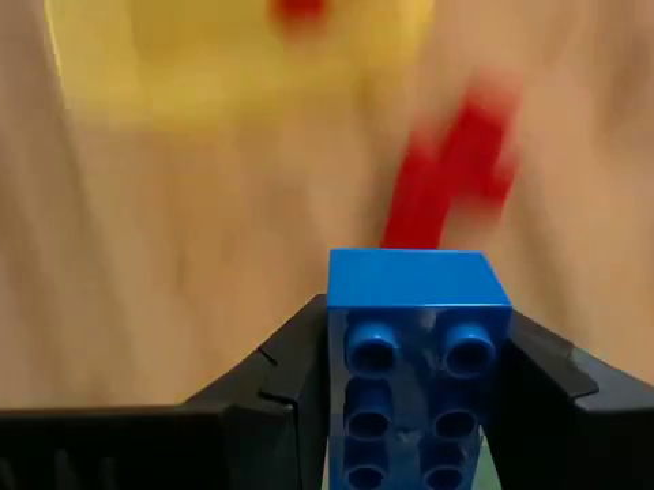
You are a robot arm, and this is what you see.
Could you estimate how far the spot at pixel (489,125) is from the camera?
(a) 9.5 inches (b) 15.3 inches
a
Could you estimate how far the spot at pixel (63,83) is from the camera?
(a) 11.2 inches (b) 7.2 inches (c) 4.6 inches
a
Could you estimate how far the spot at pixel (493,87) is from the camera?
(a) 9.8 inches (b) 2.7 inches (c) 4.1 inches (d) 6.4 inches
a
Could you estimate how far the spot at pixel (239,441) is from the camera?
(a) 1.0 inches (b) 1.5 inches
b
Could you estimate how far the spot at pixel (224,300) is from the camera?
(a) 5.4 inches (b) 10.9 inches
b
Could you estimate how far the spot at pixel (457,104) is from the camera?
(a) 9.9 inches (b) 20.9 inches
a
Checking: how far is the spot at pixel (239,441) from the spot at pixel (493,87)?
(a) 15.3 inches (b) 10.1 inches (c) 23.1 inches
b
